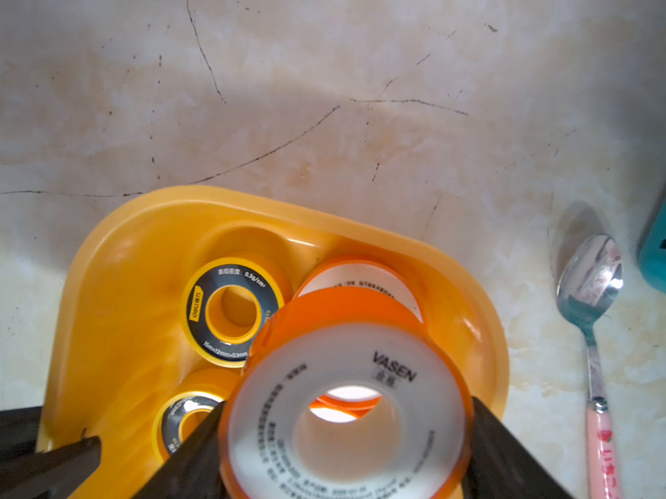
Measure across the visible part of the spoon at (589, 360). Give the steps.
Real size ≈ 15.6 cm
Edges: (589, 237), (589, 495)
Apparent size = 495 - 237 = 258 px
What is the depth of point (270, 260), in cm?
16.6
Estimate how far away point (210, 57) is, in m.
0.16
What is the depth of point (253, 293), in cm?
15.2
